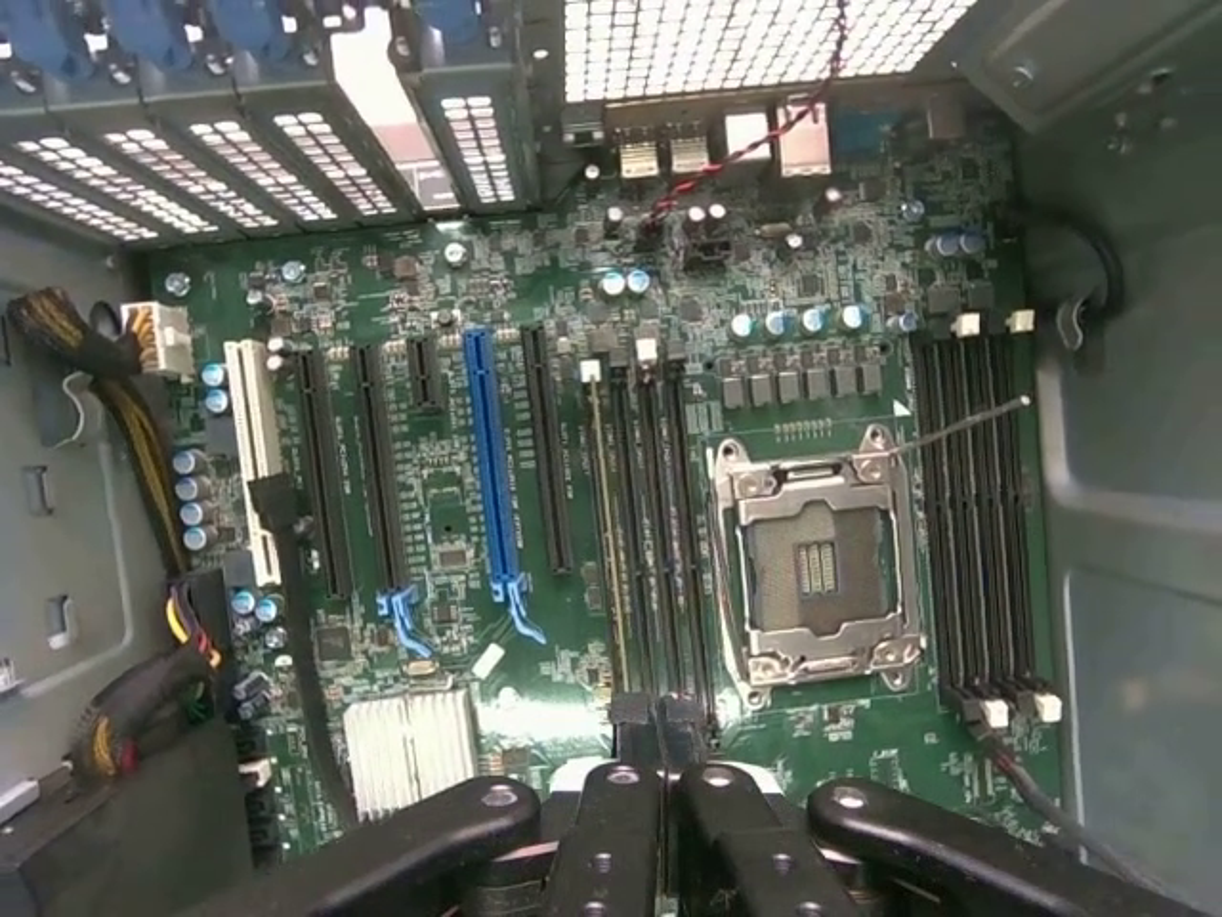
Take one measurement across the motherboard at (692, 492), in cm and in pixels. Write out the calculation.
Real size ≈ 31.9 cm
Opposite edges: (187, 527), (1037, 469)
Apparent size = √((1037 − 187)² + (527 − 469)²) = 852 px
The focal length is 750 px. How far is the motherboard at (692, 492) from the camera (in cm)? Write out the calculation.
Distance = focal length × real size / apparent size = 750 × 31.9 / 852 = 28.1 cm
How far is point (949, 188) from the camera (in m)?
0.282
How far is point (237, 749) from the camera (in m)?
0.273
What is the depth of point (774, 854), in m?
0.084
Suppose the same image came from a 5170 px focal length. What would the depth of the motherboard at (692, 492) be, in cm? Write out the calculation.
Distance = focal length × real size / apparent size = 5170 × 31.9 / 852 = 193.6 cm
